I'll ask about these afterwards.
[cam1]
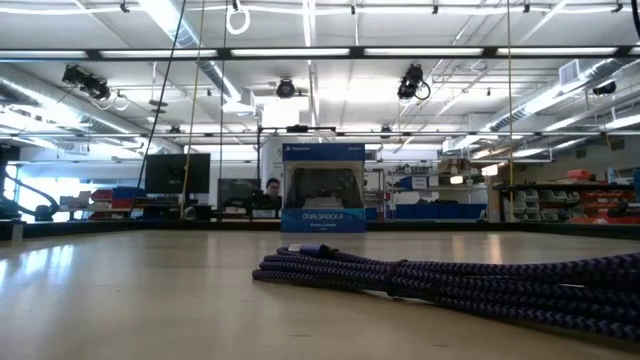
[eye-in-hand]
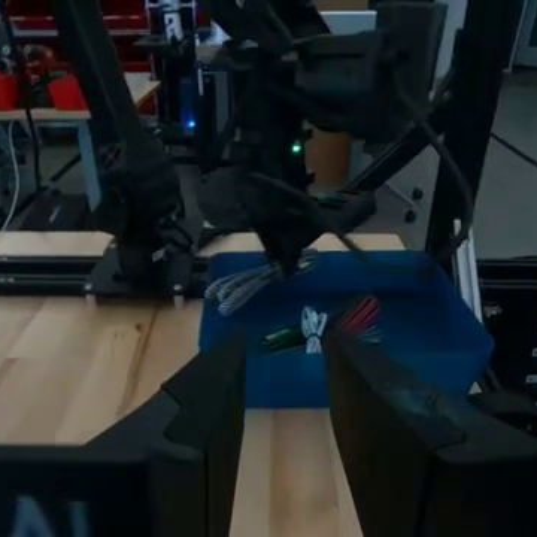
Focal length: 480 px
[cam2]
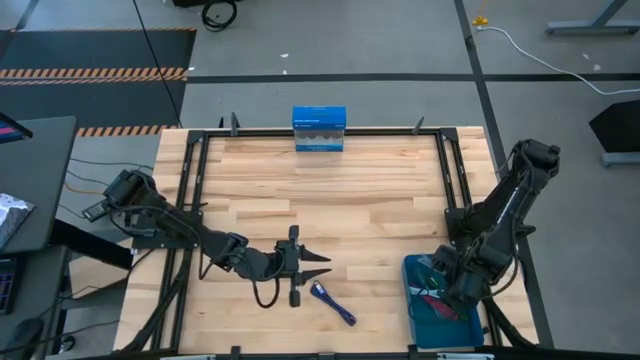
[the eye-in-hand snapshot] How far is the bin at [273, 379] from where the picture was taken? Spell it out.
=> forty-two centimetres
